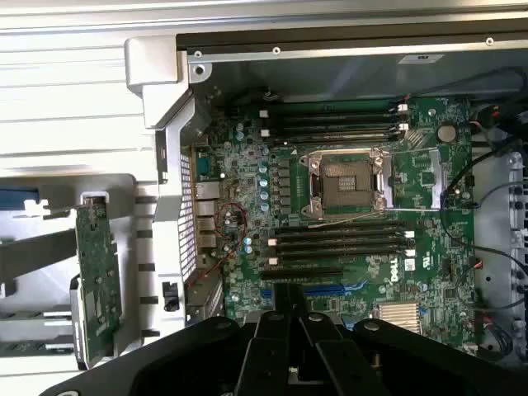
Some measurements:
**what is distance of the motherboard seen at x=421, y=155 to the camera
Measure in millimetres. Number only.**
358

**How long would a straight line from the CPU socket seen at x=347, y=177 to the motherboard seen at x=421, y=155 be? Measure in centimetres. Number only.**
8.6

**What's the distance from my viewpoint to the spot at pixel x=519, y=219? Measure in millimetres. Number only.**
348

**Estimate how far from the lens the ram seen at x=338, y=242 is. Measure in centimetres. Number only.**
35.9

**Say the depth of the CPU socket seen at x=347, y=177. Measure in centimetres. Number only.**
35.8

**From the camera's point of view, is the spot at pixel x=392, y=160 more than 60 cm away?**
no

